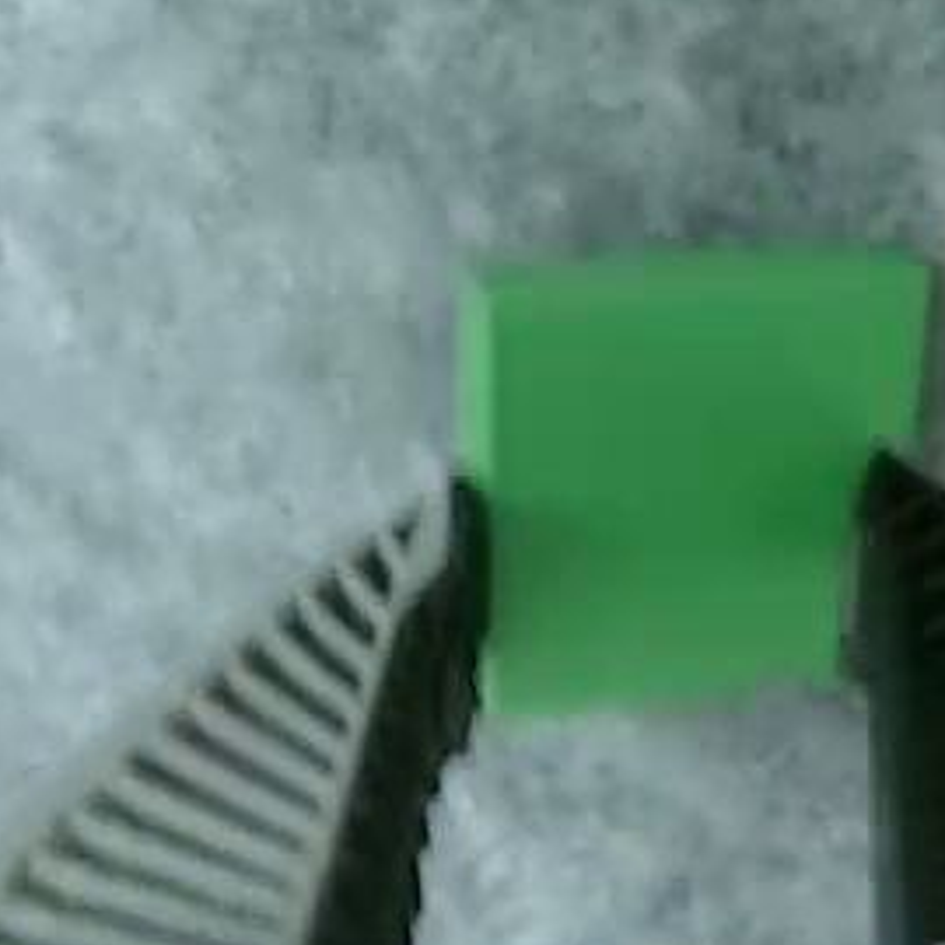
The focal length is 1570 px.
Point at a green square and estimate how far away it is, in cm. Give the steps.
Position in the image: (670, 411)
Endpoints: (694, 253), (694, 698)
Apparent size = 698 - 253 = 445 px
True size ≈ 3.4 cm
Distance = focal length · true size / apparent size = 1570 · 3.4 / 445 = 12.0 cm
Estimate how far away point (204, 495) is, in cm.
12.4
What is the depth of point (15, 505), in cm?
12.4
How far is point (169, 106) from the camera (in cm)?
11.4
